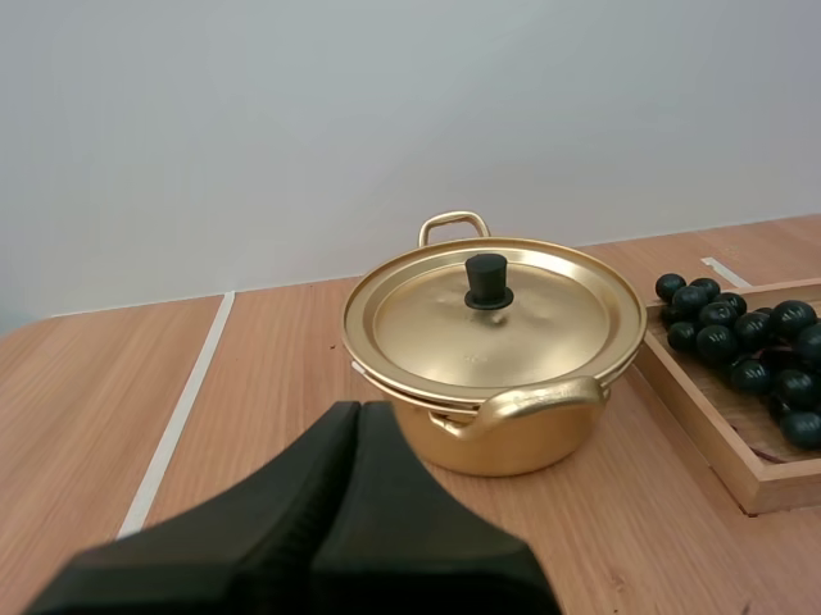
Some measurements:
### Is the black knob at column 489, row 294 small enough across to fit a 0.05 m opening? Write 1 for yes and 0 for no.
1

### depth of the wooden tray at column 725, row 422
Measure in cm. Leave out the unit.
26.1

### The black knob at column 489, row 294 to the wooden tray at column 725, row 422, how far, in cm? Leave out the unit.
14.1

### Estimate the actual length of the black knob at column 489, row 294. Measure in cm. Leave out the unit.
3.1

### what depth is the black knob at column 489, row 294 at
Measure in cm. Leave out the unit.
27.9

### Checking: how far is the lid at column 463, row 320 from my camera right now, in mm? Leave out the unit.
274

